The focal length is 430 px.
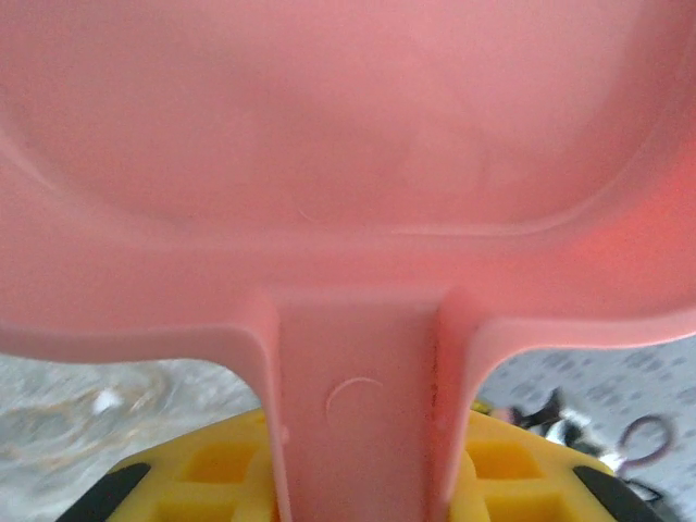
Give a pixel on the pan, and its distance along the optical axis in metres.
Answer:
(348, 141), 0.078 metres

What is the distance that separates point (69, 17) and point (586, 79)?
0.294 feet

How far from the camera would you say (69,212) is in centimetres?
7.4

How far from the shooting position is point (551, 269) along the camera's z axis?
6.9cm

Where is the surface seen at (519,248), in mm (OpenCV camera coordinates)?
(29, -2, 75)

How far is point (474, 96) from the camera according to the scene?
7.6 centimetres

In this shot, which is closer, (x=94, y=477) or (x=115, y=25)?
(x=115, y=25)

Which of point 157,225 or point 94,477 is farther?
point 94,477

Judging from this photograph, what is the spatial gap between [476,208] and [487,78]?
2.3cm

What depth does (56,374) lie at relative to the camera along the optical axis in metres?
0.322

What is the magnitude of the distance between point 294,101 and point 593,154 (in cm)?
5.6

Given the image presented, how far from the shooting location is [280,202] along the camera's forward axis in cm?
8.0

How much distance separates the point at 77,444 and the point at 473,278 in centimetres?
37.8

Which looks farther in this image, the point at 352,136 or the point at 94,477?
the point at 94,477

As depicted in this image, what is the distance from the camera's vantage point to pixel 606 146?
79 mm

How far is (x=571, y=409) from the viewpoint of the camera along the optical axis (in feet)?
1.214

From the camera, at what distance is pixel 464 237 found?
0.078m

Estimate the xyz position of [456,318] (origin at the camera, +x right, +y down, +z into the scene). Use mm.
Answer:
(14, 7, 57)
